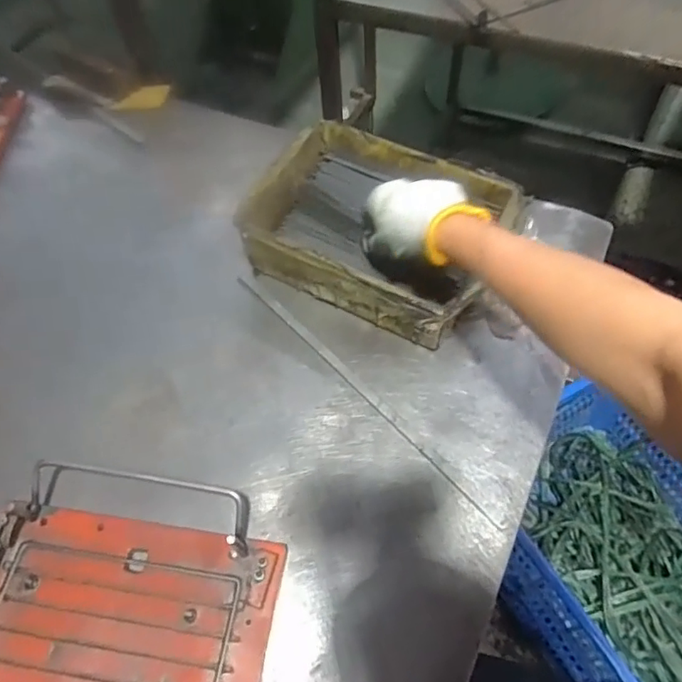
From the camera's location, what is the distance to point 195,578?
0.45 metres

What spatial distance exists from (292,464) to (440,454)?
13.1cm

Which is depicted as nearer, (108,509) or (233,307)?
(108,509)

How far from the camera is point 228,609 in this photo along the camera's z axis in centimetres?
43.4

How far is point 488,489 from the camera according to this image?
1.601 feet

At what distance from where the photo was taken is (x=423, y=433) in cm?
51.3

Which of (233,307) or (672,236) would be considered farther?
(672,236)

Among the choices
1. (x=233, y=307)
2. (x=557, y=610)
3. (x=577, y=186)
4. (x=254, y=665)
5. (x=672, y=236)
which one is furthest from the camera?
(x=577, y=186)

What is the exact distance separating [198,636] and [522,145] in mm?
1518

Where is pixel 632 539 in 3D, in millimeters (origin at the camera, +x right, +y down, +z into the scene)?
(532, 363, 1043)

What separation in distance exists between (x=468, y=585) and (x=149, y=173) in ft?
1.92

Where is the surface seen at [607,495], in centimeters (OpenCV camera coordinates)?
(51.9, 30.0, 111.2)

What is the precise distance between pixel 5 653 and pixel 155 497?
0.484 feet

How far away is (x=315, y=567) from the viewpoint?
45.8 cm

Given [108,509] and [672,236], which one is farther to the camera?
[672,236]

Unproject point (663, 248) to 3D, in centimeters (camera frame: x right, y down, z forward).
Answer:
(83.1, -23.7, 147.1)

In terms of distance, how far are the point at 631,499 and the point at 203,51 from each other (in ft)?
5.56

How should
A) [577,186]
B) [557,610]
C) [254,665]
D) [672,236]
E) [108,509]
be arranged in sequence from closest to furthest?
1. [254,665]
2. [108,509]
3. [557,610]
4. [672,236]
5. [577,186]

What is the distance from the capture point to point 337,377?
542mm

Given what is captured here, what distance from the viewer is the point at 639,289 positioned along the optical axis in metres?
0.33

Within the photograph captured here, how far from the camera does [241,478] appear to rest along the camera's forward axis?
0.50m

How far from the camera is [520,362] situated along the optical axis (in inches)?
21.65

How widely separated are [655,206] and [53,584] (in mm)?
1540
